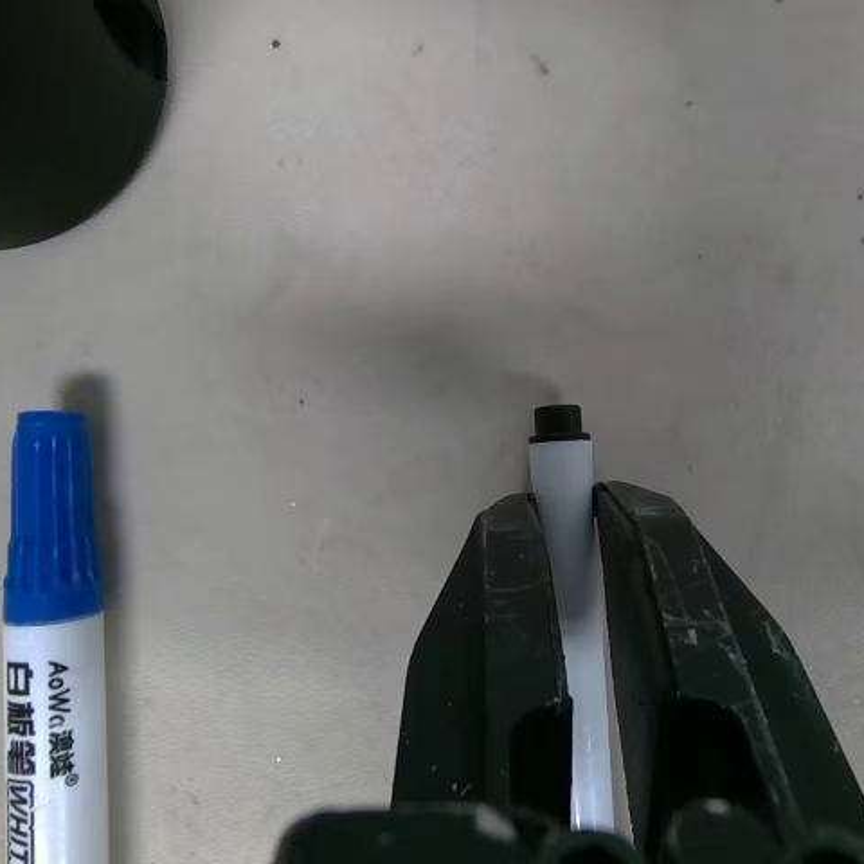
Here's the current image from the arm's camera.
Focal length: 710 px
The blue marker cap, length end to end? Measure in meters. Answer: 0.033 metres
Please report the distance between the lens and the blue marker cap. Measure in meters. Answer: 0.109 metres
